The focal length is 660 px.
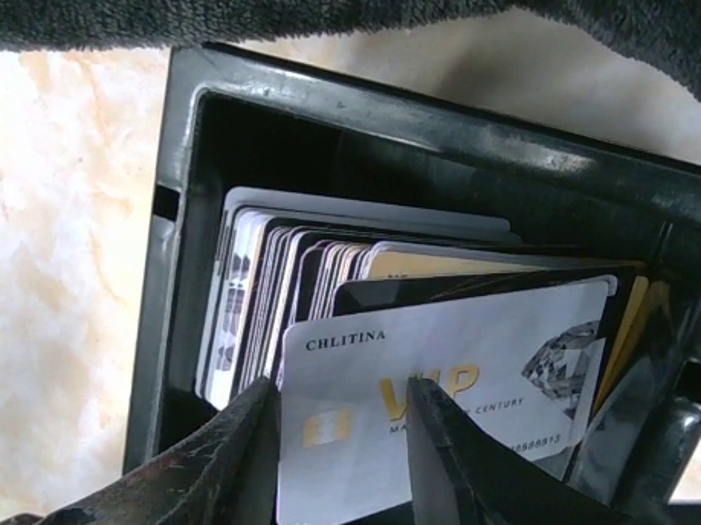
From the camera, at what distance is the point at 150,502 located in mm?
78

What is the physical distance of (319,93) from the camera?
128 mm

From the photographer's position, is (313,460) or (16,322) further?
(16,322)

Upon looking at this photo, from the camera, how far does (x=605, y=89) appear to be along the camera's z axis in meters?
0.178

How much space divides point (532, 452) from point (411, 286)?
0.179ft

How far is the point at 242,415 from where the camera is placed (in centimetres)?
11.3

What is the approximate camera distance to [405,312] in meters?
0.136

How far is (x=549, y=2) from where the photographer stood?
0.133 meters

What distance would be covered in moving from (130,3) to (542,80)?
111 millimetres

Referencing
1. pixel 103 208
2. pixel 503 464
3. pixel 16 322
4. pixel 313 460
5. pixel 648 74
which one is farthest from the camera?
pixel 16 322

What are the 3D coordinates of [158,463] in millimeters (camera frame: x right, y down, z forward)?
(-28, 29, 94)

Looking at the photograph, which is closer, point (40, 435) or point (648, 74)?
point (648, 74)

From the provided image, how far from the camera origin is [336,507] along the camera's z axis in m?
0.146

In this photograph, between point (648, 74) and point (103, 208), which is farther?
point (103, 208)

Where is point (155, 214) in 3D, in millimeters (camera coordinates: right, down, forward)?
(-44, -11, 150)

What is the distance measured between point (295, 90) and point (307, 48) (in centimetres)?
8.3

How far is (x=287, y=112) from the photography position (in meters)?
0.132

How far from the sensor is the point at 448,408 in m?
0.118

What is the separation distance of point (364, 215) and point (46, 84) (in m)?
0.155

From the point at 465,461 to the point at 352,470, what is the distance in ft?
0.188

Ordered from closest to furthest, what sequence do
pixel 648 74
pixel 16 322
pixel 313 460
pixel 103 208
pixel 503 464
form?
pixel 503 464 < pixel 313 460 < pixel 648 74 < pixel 103 208 < pixel 16 322

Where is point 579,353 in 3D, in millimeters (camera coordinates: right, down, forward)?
(53, 21, 151)
